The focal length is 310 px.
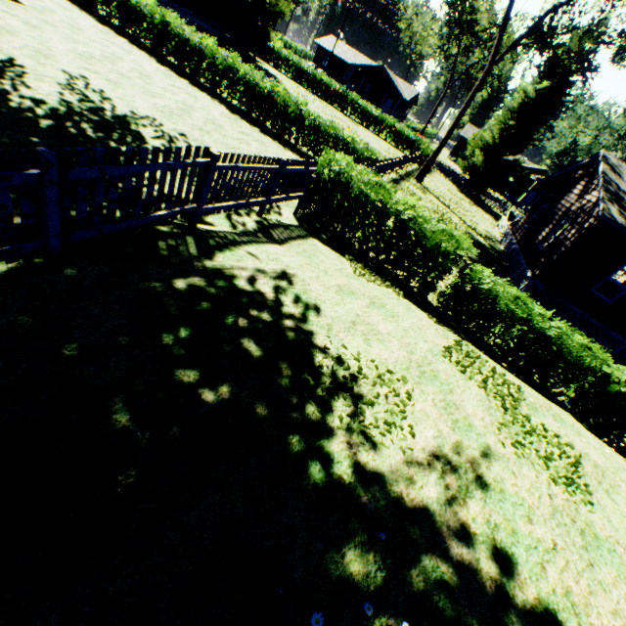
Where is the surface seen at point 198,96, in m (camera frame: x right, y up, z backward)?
(-5.46, 10.29, -14.86)

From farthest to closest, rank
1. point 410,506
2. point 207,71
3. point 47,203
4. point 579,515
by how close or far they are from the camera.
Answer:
point 207,71 → point 579,515 → point 47,203 → point 410,506

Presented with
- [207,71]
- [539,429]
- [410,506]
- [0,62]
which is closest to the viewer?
[410,506]

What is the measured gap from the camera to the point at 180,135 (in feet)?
34.9

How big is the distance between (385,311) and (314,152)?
12691mm

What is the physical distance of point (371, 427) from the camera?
11.2ft

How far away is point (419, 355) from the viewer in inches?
208

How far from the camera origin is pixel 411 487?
9.90ft

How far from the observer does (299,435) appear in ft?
9.97

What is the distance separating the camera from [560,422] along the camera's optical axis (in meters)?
5.88

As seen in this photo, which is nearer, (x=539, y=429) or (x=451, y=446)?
(x=451, y=446)

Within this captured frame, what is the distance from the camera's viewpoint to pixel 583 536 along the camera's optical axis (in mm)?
3461

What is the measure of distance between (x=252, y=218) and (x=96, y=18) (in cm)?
1872

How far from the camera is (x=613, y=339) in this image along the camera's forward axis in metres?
14.6

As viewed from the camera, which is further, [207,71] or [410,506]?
[207,71]

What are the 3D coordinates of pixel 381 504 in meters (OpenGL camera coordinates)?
(0.61, -1.70, -2.78)

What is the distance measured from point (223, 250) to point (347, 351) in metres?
2.76

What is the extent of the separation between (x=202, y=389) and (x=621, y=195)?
720 inches

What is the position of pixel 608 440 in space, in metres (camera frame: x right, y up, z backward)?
(8.54, -3.68, -9.03)

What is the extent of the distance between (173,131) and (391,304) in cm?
955

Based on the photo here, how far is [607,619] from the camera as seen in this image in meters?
2.83

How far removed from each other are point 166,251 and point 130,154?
135 cm

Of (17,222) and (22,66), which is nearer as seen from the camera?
(17,222)
